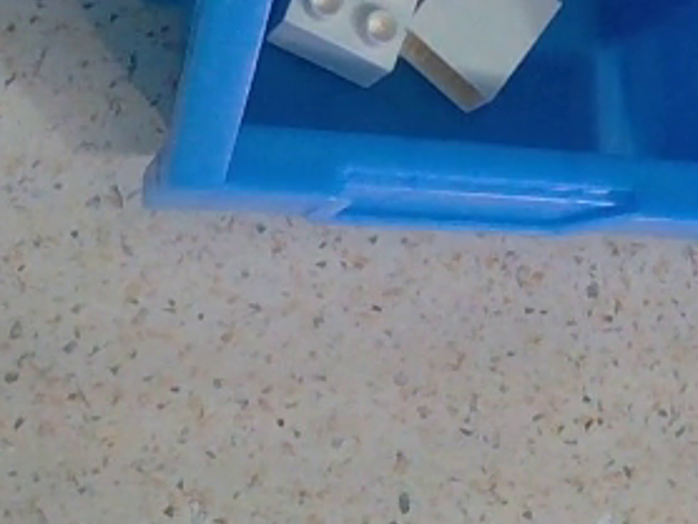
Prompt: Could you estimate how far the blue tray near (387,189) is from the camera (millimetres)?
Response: 218

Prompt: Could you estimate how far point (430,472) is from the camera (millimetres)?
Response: 273

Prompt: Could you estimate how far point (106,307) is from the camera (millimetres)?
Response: 247

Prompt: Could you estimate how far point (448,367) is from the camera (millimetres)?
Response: 277

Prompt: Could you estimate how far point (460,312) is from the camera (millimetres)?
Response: 281

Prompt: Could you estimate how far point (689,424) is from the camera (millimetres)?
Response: 303

